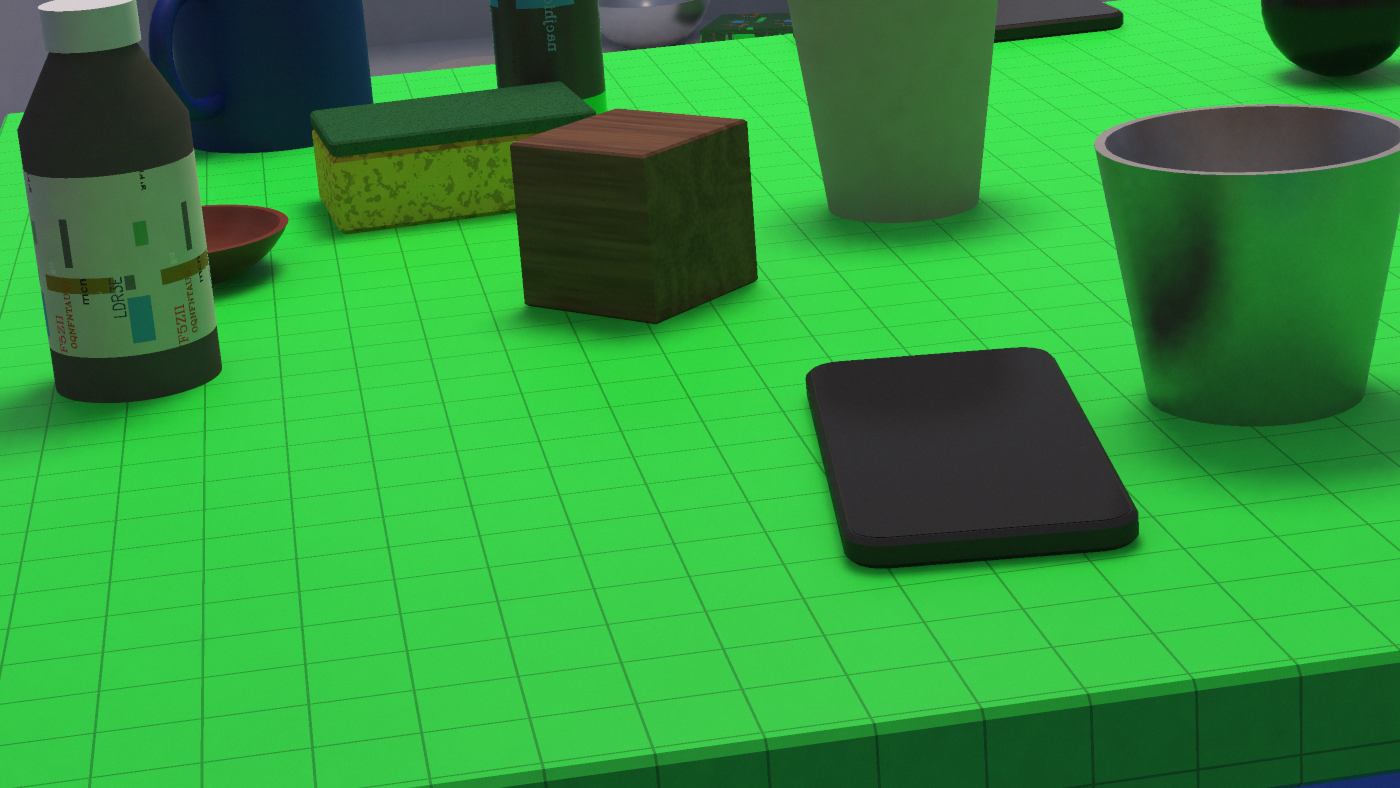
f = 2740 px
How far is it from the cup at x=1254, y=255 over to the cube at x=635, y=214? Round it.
about 23 centimetres

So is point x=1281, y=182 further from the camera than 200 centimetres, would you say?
no

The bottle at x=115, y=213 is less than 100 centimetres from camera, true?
yes

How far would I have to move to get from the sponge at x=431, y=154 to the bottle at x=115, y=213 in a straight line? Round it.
about 22 centimetres

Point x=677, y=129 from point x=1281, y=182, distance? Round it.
about 25 centimetres

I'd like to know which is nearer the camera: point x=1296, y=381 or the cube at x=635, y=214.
point x=1296, y=381

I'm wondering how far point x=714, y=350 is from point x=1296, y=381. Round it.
about 20 centimetres

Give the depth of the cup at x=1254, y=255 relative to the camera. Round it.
about 74 centimetres

